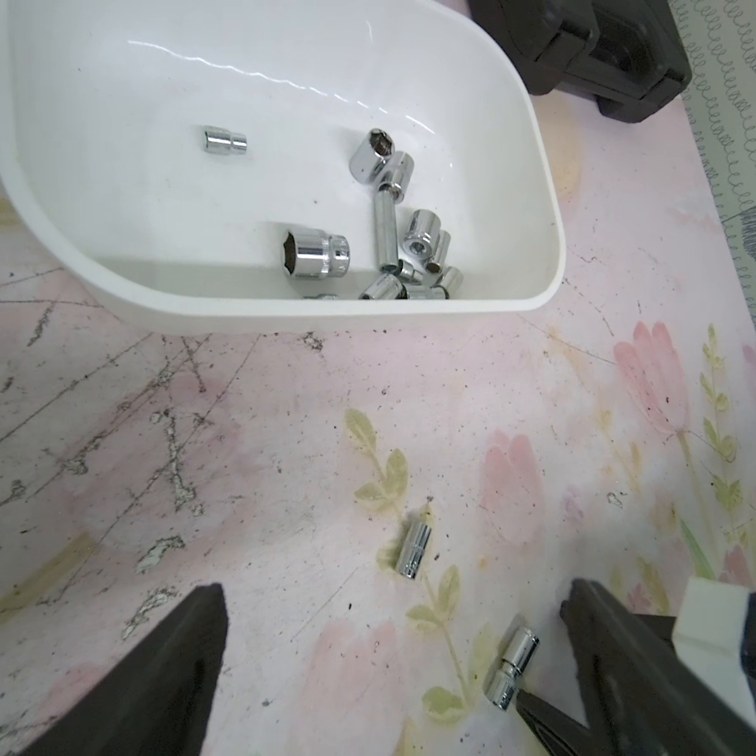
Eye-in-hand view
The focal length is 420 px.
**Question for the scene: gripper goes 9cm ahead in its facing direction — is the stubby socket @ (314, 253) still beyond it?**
yes

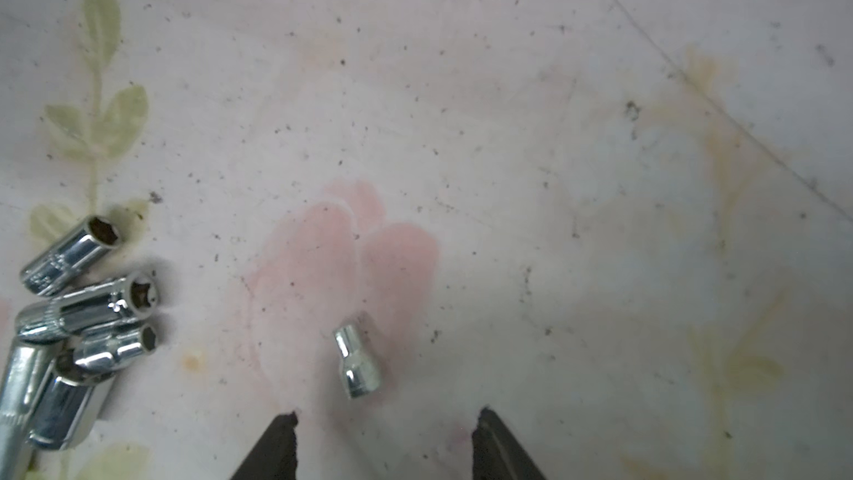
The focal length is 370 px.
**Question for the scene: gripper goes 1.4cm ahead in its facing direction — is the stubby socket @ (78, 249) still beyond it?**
yes

